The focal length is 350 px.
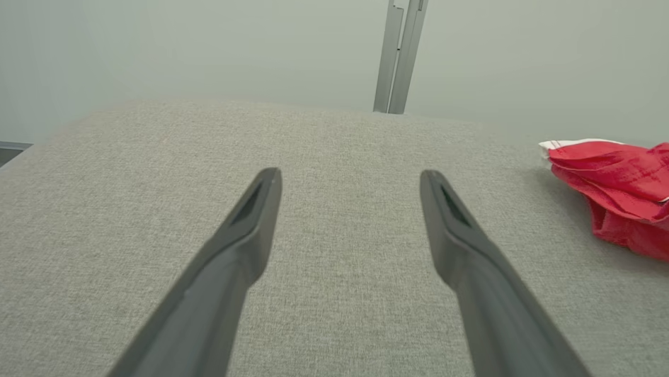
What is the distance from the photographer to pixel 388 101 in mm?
783

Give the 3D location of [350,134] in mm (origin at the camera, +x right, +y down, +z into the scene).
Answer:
(20, -65, 402)

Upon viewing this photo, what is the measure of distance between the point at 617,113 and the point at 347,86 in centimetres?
63.9

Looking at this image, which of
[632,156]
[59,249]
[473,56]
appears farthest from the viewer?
[473,56]

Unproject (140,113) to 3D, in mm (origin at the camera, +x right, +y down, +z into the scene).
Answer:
(-239, -93, 421)

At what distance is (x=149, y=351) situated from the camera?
0.193 feet

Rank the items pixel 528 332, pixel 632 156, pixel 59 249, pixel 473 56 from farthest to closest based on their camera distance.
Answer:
1. pixel 473 56
2. pixel 632 156
3. pixel 59 249
4. pixel 528 332

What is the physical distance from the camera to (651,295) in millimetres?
243

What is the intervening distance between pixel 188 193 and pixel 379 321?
0.186 meters

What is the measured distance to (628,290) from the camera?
245 mm

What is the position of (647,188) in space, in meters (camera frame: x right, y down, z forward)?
(0.244, 0.000, 0.258)

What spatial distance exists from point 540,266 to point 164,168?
0.326 metres

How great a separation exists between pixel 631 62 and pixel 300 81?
72.9 cm

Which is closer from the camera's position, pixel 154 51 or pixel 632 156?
pixel 632 156

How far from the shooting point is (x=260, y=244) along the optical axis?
86 millimetres

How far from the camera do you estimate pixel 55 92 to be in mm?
804

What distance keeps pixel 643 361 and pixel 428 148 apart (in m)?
0.248

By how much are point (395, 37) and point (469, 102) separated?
23.2 cm

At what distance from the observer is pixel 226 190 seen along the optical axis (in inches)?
11.81

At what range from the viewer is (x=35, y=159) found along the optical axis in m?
0.341

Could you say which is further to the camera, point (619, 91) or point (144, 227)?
point (619, 91)

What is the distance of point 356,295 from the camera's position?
0.228 m

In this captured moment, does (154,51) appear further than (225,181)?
Yes
